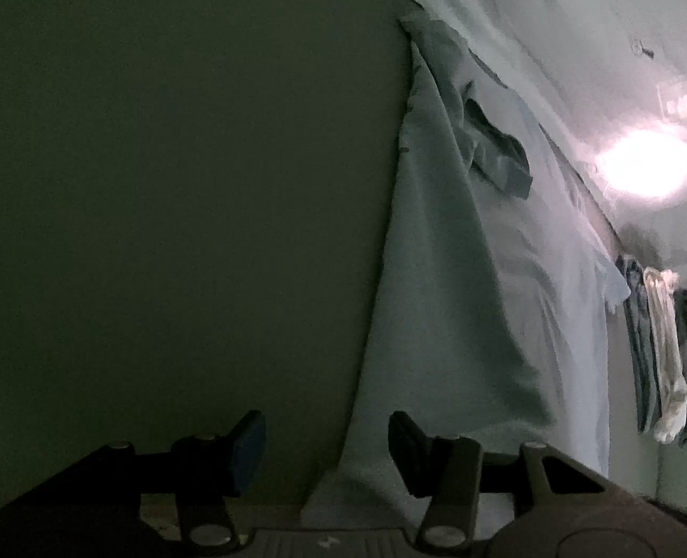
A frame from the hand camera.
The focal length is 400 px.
Question: camera to the surface at (642, 197) distance pls
Answer: ~27.2in.

Question: What's the camera's distance to the surface at (171, 408)?
Answer: ~5.9in.

Question: What depth would a depth sensor at the camera report for the surface at (383, 353)?
Answer: ~8.8in.

Question: Length of the straight line joining the surface at (250, 220) and the surface at (171, 408)?
Answer: ~4.1in.

Question: Is the gap between the camera and the surface at (296, 234) smaller than 5in?
Answer: Nope.

Question: Using depth, how far is the surface at (383, 353) from the surface at (642, 197)?
Answer: ~33.1in.

Question: the depth at the surface at (565, 272)?
Answer: ~16.5in.

Question: Is the surface at (139, 388) or is the surface at (250, 220) the farther one from the camera?
Answer: The surface at (250, 220).

